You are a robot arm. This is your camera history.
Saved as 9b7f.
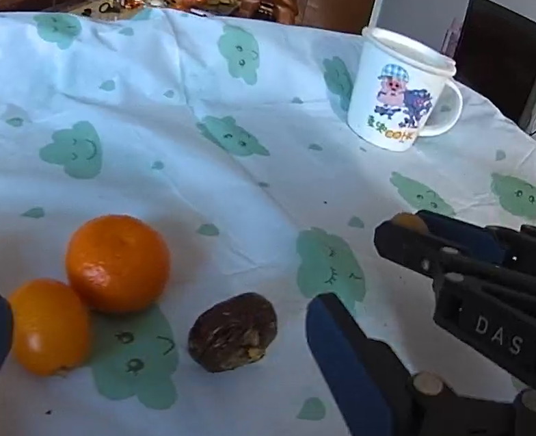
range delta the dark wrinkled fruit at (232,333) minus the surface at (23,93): -13.6 cm.
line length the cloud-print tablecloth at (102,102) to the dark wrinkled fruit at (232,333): 24.9 cm.
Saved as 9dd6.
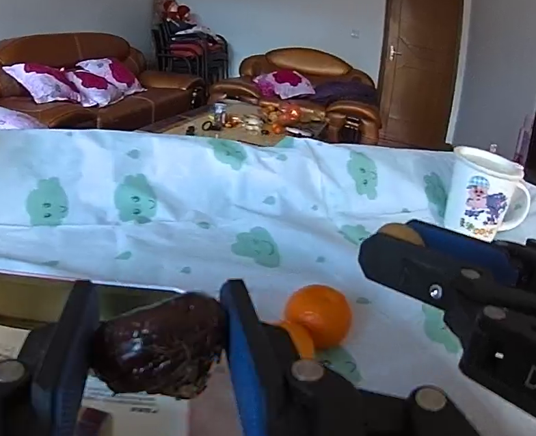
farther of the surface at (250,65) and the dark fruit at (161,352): The surface at (250,65).
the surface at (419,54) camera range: 407.8 cm.
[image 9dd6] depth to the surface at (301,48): 424.9 cm.
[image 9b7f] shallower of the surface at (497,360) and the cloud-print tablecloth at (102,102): The surface at (497,360).
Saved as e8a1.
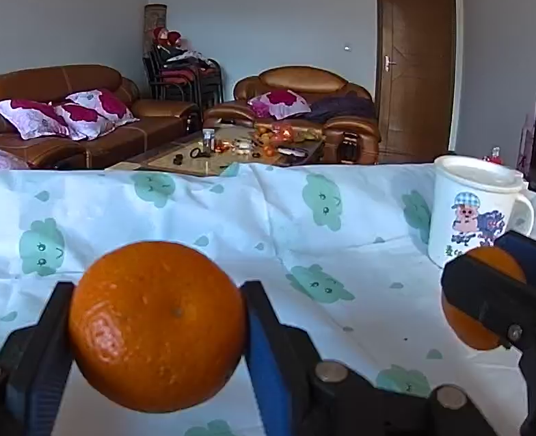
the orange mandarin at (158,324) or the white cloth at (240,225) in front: The orange mandarin.
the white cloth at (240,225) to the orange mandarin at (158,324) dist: 31.2 cm.
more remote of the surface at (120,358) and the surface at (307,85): The surface at (307,85).
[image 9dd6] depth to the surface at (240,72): 412.3 cm.
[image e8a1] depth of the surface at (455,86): 402.6 cm.
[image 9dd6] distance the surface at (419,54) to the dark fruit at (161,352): 467.1 cm.
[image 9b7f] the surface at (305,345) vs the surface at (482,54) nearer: The surface at (305,345).
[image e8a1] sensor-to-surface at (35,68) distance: 279.9 cm.
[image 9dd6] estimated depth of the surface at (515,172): 46.5 cm.
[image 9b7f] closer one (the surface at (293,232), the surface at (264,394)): The surface at (264,394).
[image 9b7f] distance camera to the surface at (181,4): 189.3 cm.
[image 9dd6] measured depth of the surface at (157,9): 422.6 cm.
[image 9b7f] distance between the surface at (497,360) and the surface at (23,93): 35.8 cm.
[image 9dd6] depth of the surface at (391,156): 56.2 cm.
